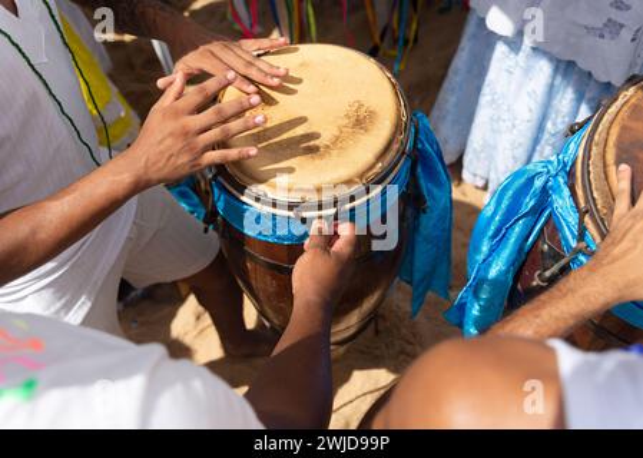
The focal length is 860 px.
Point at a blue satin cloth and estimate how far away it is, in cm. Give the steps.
Location: (417, 218)
Edge pixels: (173, 195), (451, 218)
Size in pixels = √((451 - 173)² + (218 - 195)²) = 279 px
True size ≈ 48.4 cm
Distance from the camera = focal length × true size / size in pixels = 860 × 48.4 / 279 = 149.2 cm
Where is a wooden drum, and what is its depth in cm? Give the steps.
Location: (317, 179)
Edge pixels: (282, 328), (342, 47)
Size in pixels = √((342 - 282)² + (328 - 47)²) = 287 px
True size ≈ 43.5 cm
Distance from the camera = focal length × true size / size in pixels = 860 × 43.5 / 287 = 130.3 cm
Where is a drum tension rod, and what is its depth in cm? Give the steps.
Location: (570, 256)
Edge pixels: (543, 286), (589, 211)
Size in pixels = √((589 - 543)² + (286 - 211)²) = 88 px
True size ≈ 13.2 cm
Distance from the camera = focal length × true size / size in pixels = 860 × 13.2 / 88 = 129.0 cm
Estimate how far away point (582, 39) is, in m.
1.548
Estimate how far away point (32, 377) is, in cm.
86.4
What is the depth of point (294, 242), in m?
1.301
